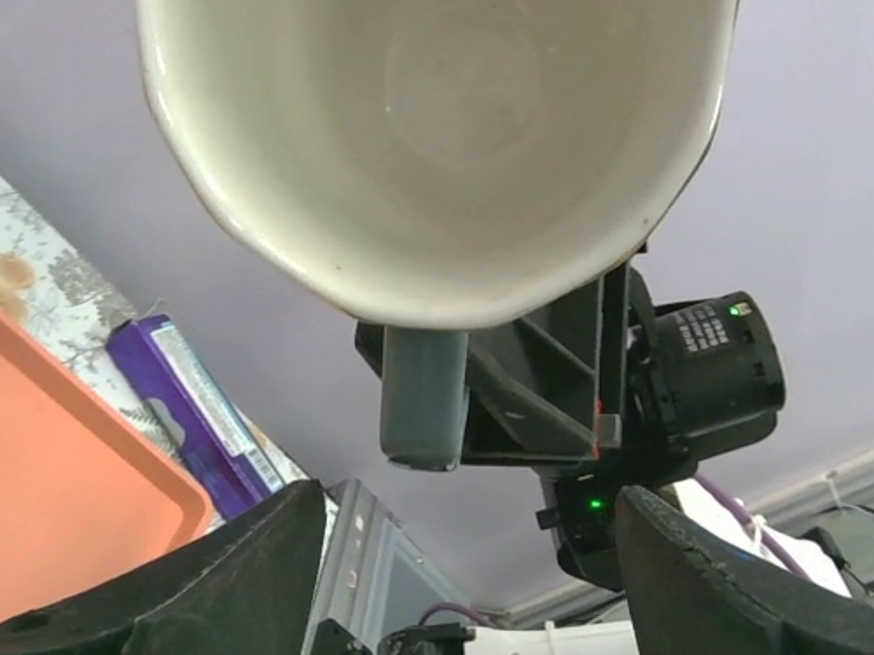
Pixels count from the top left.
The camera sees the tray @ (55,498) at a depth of 43.7cm.
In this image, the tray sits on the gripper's left.
